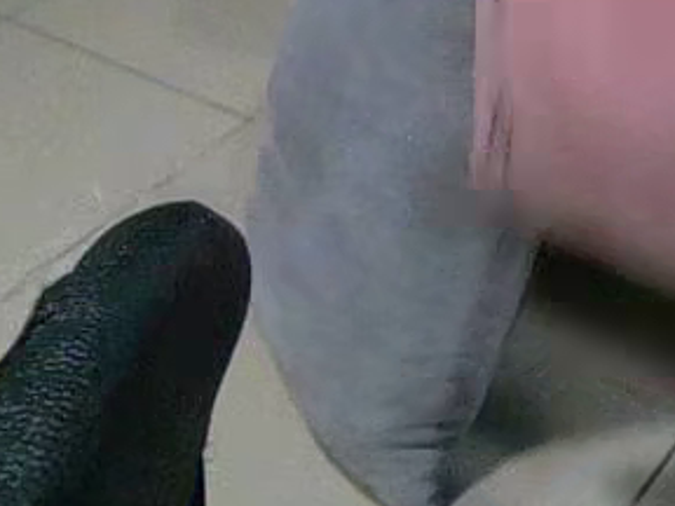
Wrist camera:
Question: what depth is the grey pillow at <376, 155> at
Answer: 20.1 in.

Question: How much distance separates the camera from the spot at <176, 310>?
Answer: 3.2 in.

Question: What's the depth of the spot at <301, 284> in this frame?
Answer: 23.3 in.

Question: i need the depth for the spot at <123, 186>
Answer: 37.9 in.

